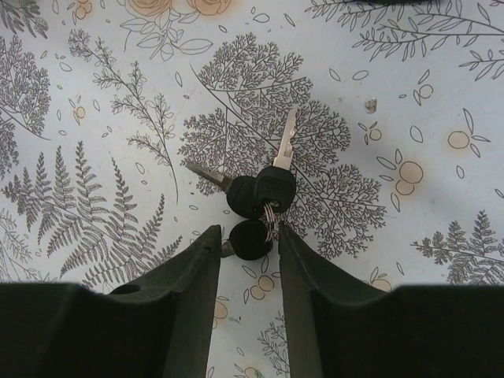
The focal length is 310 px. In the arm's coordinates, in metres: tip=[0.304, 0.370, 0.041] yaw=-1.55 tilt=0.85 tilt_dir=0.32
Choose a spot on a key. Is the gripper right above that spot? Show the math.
Key: at (239, 189)
Going straight down, the gripper lands at: (259, 226)
Gap right in the picture ≈ -0.012 m
Gap up in the picture ≈ 0.019 m
Picture right, in the arm's axes = (cos(yaw), sin(yaw)) = (cos(-1.55), sin(-1.55)) = (0.021, -1.000)
Picture up, in the arm's axes = (-sin(yaw), cos(yaw)) = (1.000, 0.021)
Move = gap right × picture right + gap up × picture up = -0.012 × (0.021, -1.000) + 0.019 × (1.000, 0.021) = (0.019, 0.012) m
New position = tip + move = (0.304, 0.370) + (0.019, 0.012) = (0.323, 0.382) m
Distance to move = √(0.019² + 0.012²) = 0.022 m
Lined up (within 0.02 m)? 0.022 ≥ 0.02, so no
